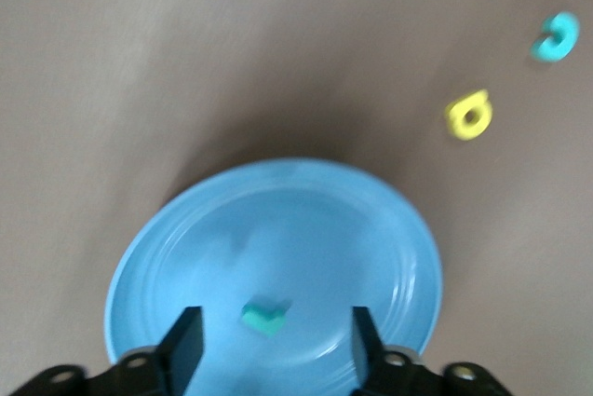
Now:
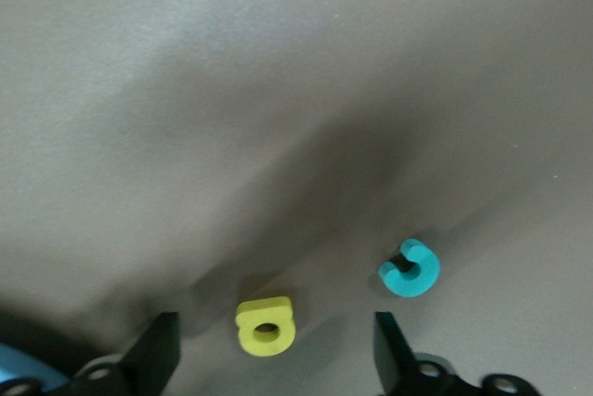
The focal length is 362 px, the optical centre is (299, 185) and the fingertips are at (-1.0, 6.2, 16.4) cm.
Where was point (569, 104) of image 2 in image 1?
out of view
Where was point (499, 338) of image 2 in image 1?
out of view
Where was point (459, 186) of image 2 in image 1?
out of view
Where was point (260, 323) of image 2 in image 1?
[466, 111]
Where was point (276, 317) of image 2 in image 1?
[476, 103]
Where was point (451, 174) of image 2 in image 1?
out of view
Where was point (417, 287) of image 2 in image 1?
[562, 50]
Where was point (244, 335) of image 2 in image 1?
[457, 125]
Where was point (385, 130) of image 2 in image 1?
out of view
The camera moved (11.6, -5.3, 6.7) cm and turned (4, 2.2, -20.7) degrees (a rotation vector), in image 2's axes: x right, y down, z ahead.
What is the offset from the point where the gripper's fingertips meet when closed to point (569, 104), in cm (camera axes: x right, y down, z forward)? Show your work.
Match in image 1: out of view, so can't triangulate
Estimated depth ≈ 15.2 cm
Right of the camera ≈ 11.5 cm
Down from the camera ≈ -3.4 cm
From the fingertips = (right, down, depth) - fingertips = (11.5, -3.4, 15.2) - (-1.0, 6.2, 16.4) = (12.5, -9.6, -1.2) cm
Would closing now pinch that exact spot? no
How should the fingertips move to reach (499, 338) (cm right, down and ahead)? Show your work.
Match in image 1: out of view, so can't triangulate
Estimated depth ≈ 18.3 cm
Right of the camera = (x - centre x) × depth / focal length = (499 - 299) × 18.3 / 362 = 10.1 cm
Down from the camera = (y - centre y) × depth / focal length = (338 - 185) × 18.3 / 362 = 7.7 cm
From the fingertips = (right, down, depth) - fingertips = (10.1, 7.7, 18.3) - (-1.0, 6.2, 16.4) = (11.1, 1.5, 1.9) cm
Would closing now pinch that exact spot? no
